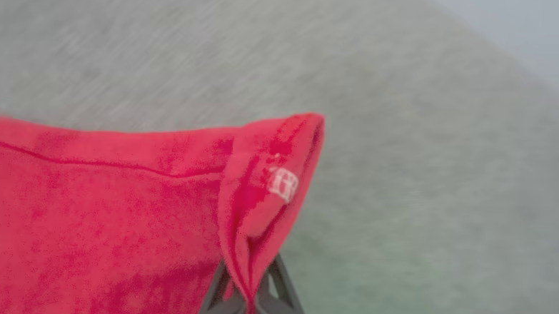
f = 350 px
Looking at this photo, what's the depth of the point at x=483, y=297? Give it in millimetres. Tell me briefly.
Seen from the camera, the point at x=483, y=297 lies at a depth of 148 millimetres.
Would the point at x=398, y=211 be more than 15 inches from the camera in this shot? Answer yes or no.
No
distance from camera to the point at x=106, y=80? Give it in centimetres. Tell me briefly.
The point at x=106, y=80 lies at roughly 14.8 centimetres from the camera.
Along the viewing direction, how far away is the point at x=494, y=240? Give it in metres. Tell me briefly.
The distance from the camera to the point at x=494, y=240 is 0.159 metres.
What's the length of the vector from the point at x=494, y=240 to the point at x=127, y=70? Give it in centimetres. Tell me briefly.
A string stretched from the point at x=494, y=240 to the point at x=127, y=70 would measure 17.6 centimetres.
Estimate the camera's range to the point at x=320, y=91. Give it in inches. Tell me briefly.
The depth of the point at x=320, y=91 is 6.6 inches.
